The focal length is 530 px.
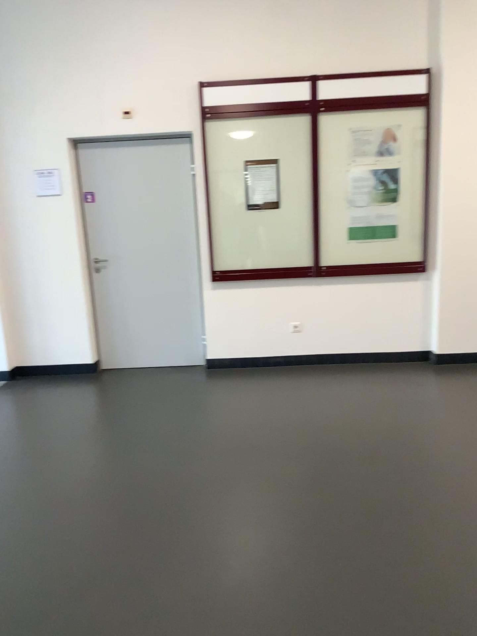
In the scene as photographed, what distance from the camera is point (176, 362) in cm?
487

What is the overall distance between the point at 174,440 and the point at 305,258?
6.58 feet

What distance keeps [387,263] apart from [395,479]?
7.40 feet

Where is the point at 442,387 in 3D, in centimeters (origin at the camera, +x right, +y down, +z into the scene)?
(153, 54, 399)

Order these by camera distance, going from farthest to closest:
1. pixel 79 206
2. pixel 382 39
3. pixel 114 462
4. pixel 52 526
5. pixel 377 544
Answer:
pixel 79 206, pixel 382 39, pixel 114 462, pixel 52 526, pixel 377 544

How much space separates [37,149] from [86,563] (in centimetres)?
346

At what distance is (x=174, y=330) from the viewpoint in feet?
15.8

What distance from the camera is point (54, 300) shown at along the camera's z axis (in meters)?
4.66

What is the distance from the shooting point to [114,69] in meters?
4.25

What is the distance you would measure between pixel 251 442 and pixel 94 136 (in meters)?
2.83

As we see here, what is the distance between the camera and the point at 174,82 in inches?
168

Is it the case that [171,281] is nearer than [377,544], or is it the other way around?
[377,544]

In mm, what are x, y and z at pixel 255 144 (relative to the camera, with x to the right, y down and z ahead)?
(134, -1406, 4320)

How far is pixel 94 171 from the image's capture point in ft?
14.9

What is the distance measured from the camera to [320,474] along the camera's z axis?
279 centimetres

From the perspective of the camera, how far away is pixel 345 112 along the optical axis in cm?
424

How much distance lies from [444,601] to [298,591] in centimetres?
52

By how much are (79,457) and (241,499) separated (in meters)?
1.10

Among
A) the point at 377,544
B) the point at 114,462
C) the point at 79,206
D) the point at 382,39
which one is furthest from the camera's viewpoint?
the point at 79,206

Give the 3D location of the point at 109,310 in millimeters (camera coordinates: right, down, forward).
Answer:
(-1178, -50, 4785)

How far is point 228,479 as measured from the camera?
2.79 m

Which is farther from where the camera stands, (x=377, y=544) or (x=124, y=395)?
(x=124, y=395)
